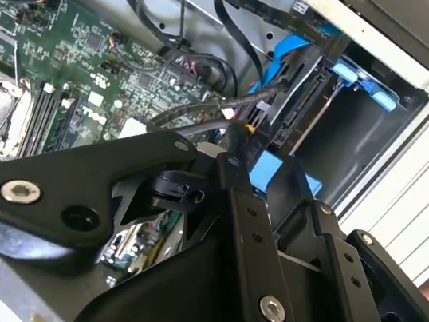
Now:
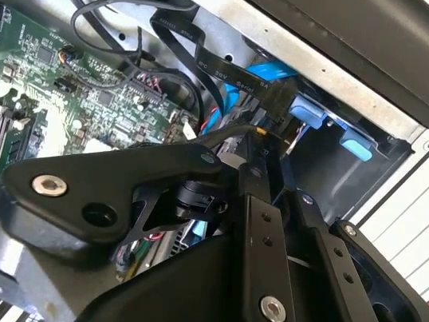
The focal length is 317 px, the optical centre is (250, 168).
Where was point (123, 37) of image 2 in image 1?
[163, 27]
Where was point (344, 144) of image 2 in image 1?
[373, 96]
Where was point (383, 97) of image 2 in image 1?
[407, 53]
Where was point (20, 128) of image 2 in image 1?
[67, 106]
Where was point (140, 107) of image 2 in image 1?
[177, 88]
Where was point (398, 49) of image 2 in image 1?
[419, 14]
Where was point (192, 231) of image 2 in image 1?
hidden
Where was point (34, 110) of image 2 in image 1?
[79, 91]
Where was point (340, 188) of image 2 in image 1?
[364, 144]
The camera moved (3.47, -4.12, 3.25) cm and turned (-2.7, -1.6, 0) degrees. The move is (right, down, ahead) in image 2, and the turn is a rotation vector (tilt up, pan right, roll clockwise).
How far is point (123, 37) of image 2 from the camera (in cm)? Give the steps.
Match in image 1: (163, 27)
Lens distortion: small
With the camera's turn undone = (163, 27) rotated by (2.7, 1.6, 0) degrees = (171, 10)
Parallax in x = 171 - 123 = 48 px
Pixels from centre = 171 - 250 = -79 px
Depth = (focal length * move right - pixels from centre * move ahead) / parallax = (317 * 3.47 - (-79) * 3.25) / 48 = (1099.99 - (-256.75)) / 48 = 1356.74 / 48 = 28.3 cm
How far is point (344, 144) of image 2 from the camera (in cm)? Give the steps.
Match in image 1: (373, 96)
Lens distortion: small
With the camera's turn undone = (373, 96) rotated by (2.7, 1.6, 0) degrees = (385, 79)
Parallax in y = 79 - 144 = -65 px
Pixels from centre = 79 - 168 = -89 px
Depth = (focal length * move down - pixels from centre * move ahead) / parallax = (317 * (-4.12) - (-89) * 3.25) / (-65) = (-1306.04 - (-289.25)) / (-65) = -1016.79 / (-65) = 15.6 cm
